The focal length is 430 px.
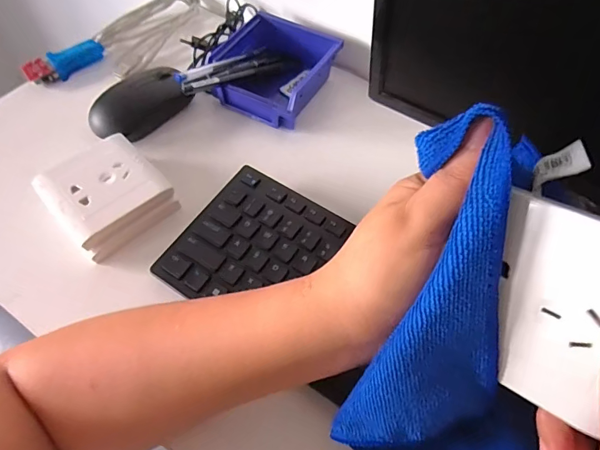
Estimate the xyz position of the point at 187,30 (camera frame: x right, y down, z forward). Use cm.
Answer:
(-13.8, -23.8, 52.7)

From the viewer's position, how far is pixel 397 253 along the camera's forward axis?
0.192 m

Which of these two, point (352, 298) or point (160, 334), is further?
point (160, 334)

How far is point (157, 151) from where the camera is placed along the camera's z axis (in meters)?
0.410

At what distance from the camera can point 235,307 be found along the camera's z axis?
0.758ft

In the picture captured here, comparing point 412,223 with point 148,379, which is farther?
point 148,379

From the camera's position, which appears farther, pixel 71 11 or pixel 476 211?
pixel 71 11

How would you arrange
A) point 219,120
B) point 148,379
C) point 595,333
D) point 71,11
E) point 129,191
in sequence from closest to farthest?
1. point 595,333
2. point 148,379
3. point 129,191
4. point 219,120
5. point 71,11

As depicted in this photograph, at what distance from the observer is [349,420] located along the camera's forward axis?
0.223m

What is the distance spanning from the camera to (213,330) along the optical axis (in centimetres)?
22.7

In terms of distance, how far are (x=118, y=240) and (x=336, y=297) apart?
8.91 inches

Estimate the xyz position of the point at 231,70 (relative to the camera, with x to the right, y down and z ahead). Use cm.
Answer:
(-6.9, -15.8, 43.7)

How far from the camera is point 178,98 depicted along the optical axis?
444 millimetres

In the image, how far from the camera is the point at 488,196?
0.173 m

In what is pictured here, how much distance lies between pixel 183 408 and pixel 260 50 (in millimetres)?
374

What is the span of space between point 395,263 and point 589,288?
7.6 cm

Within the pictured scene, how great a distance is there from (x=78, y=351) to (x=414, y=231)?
0.193 m

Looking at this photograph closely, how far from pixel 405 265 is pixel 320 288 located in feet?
0.141

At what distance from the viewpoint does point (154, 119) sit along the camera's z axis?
0.435 m

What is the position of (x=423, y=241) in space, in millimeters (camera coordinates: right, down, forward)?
(54, 7, 190)

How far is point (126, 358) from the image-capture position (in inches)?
9.05

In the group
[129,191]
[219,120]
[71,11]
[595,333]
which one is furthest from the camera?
[71,11]

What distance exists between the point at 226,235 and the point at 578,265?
0.806ft
